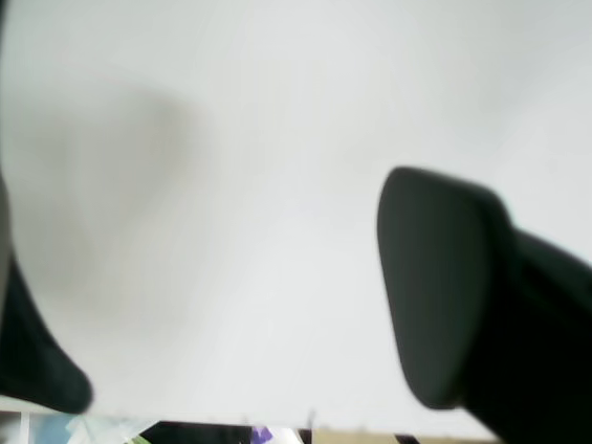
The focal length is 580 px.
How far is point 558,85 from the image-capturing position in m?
0.222

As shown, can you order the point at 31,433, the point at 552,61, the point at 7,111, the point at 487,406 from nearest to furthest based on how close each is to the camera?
the point at 487,406
the point at 7,111
the point at 552,61
the point at 31,433

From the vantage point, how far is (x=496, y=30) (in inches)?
8.07

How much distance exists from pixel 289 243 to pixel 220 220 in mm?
27

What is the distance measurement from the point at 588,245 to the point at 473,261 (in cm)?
19.8

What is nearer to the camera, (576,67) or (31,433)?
(576,67)

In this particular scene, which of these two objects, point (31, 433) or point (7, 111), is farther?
point (31, 433)

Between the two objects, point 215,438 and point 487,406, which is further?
point 215,438

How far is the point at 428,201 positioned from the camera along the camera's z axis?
0.092m

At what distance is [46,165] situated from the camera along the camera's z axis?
0.165 m

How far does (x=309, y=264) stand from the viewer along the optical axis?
21.0 cm

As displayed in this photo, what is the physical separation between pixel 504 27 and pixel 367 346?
0.396 ft

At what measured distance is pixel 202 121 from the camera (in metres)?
0.178

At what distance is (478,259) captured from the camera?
0.263ft

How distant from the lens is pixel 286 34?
179 millimetres

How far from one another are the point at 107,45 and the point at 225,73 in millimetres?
37

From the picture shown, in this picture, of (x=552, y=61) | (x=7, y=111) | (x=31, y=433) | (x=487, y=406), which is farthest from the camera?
(x=31, y=433)

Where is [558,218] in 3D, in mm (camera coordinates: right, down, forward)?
(99, -1, 245)

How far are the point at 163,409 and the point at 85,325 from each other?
0.045 metres

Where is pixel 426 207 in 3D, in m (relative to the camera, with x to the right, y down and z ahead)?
(0.019, -0.002, 0.093)

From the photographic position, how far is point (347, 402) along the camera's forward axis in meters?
0.232

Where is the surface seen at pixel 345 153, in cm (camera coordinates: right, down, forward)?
(1.5, -2.3, 20.1)
